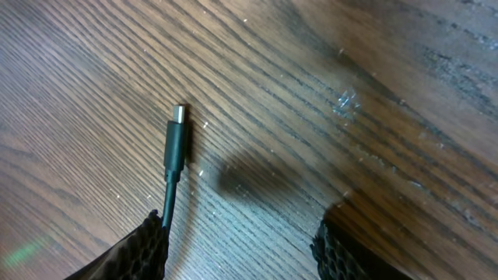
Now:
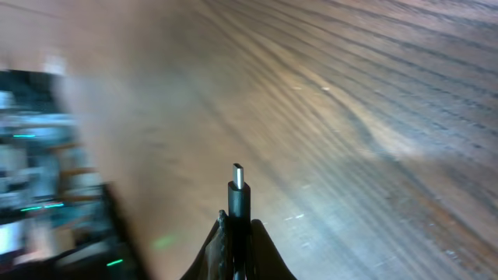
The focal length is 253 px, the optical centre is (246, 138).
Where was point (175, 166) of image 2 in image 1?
[11, 136]
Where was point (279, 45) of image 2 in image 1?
out of view
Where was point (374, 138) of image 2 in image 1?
[303, 22]
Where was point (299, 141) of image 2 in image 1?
[187, 55]
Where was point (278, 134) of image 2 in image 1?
[155, 49]
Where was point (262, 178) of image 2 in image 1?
[141, 127]
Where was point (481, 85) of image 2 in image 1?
out of view
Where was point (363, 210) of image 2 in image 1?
[294, 146]
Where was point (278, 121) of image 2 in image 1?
[151, 26]
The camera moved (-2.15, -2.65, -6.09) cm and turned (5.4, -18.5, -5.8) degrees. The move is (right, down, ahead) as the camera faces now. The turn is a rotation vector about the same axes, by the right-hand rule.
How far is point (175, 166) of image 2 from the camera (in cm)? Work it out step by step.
Match in image 1: (11, 136)
Lens distortion: small
Corrected for the turn = (11, 136) rotated by (-5.4, 18.5, 5.8) degrees = (131, 143)
Shift in x = 131 - 175 = -44 px
Pixels from centre = 131 - 246 = -115 px
Depth = (focal length * move right - pixels from centre * move ahead) / shift = (253 * (-2.15) - (-115) * (-6.09)) / (-44) = (-543.95 - 700.35) / (-44) = -1244.3 / (-44) = 28.3 cm
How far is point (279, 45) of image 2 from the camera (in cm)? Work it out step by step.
Match in image 1: out of view, so can't triangulate
Depth by eye: about 16.8 cm
